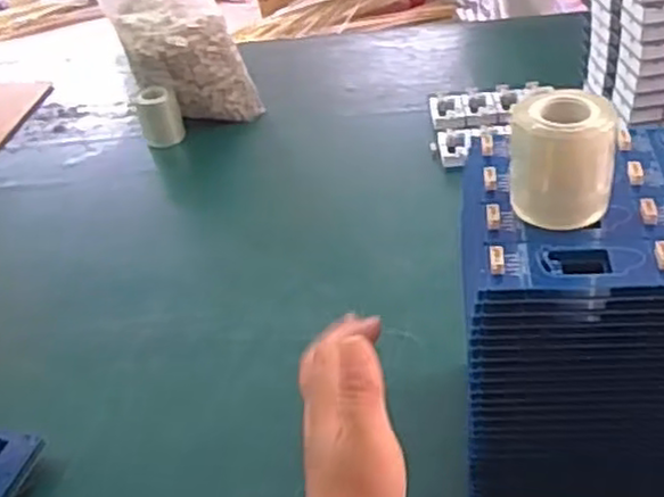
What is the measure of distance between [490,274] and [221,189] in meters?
0.629

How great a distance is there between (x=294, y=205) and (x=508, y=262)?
54.6 centimetres

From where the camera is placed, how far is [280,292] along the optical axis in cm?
81.4

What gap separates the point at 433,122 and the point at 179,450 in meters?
0.552

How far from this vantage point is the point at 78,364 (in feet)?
2.428

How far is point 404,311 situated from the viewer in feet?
2.473

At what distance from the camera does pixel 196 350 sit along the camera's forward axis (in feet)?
2.443

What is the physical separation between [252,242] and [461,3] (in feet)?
7.138

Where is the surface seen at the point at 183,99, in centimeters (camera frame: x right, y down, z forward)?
(-18.8, -19.1, 103.6)

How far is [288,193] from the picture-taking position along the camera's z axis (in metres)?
0.978

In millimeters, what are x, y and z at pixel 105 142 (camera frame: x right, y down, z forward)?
(-301, -141, 1088)

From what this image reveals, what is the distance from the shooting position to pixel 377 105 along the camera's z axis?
3.501ft

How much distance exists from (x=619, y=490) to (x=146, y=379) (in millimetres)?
410

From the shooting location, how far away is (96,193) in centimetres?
101.3

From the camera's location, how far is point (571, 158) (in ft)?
1.429

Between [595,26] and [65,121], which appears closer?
[595,26]

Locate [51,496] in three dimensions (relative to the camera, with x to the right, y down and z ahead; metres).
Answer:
(-0.215, 0.192, 0.627)

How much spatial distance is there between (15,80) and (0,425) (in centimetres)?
75.8

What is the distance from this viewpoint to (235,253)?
0.898m
